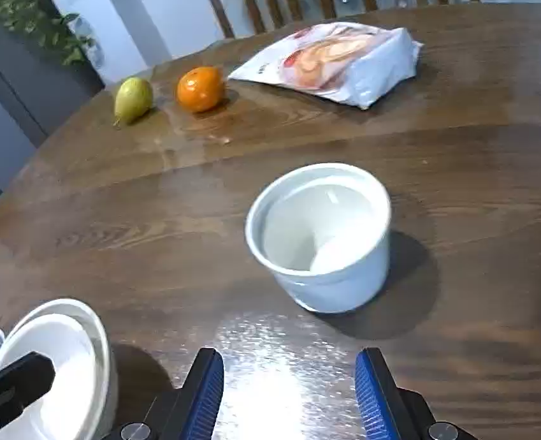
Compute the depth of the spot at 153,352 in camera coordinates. Roughly 10.8 inches from the viewpoint.
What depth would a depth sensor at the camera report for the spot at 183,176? It's about 15.9 inches away.
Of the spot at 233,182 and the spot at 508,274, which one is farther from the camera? The more distant is the spot at 233,182.
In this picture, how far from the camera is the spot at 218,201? It's about 14.1 inches away.
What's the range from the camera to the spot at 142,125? 20.6 inches.
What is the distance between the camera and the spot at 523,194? It's about 10.0 inches away.
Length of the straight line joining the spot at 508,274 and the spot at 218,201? It's about 9.8 inches.
